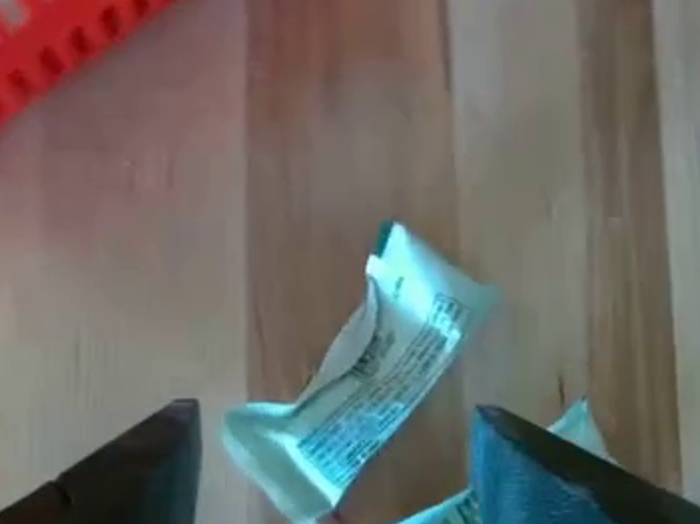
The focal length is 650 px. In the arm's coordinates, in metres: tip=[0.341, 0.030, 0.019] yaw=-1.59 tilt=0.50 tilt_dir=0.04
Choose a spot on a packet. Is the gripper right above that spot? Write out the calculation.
Packet: pixel (304, 443)
Spot straight below the gripper: (342, 437)
Gap right in the picture ≈ -0.008 m
Gap up in the picture ≈ -0.001 m
Picture right, in the arm's axes = (cos(yaw), sin(yaw)) = (cos(-1.59), sin(-1.59)) = (-0.019, -1.000)
Picture up, in the arm's axes = (-sin(yaw), cos(yaw)) = (1.000, -0.019)
Move = gap right · picture right + gap up · picture up = -0.008 · (-0.019, -1.000) + (-0.001) · (1.000, -0.019) = (-0.001, 0.008) m
Target = tip + move = (0.341, 0.030) + (-0.001, 0.008) = (0.340, 0.038) m
Distance to move = √((-0.001)² + 0.008²) = 0.008 m
Lined up (within 0.02 m)? 0.008 < 0.02, so yes
